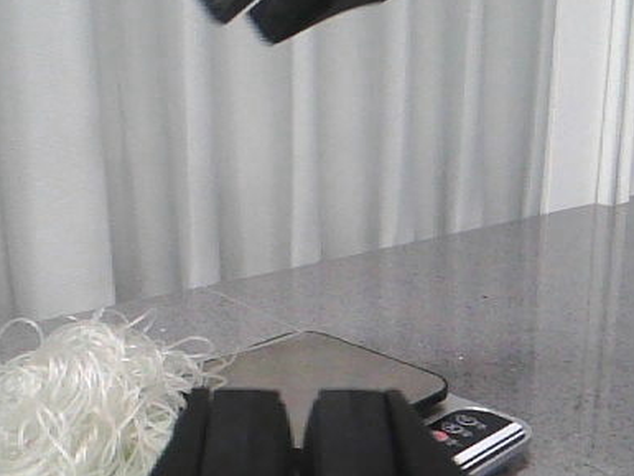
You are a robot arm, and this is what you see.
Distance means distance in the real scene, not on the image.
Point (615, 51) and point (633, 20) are 2 in apart.
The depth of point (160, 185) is 33 in.
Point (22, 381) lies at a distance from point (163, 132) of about 17 in.
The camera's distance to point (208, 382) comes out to 20 in.
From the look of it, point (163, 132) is 32 in from the camera.
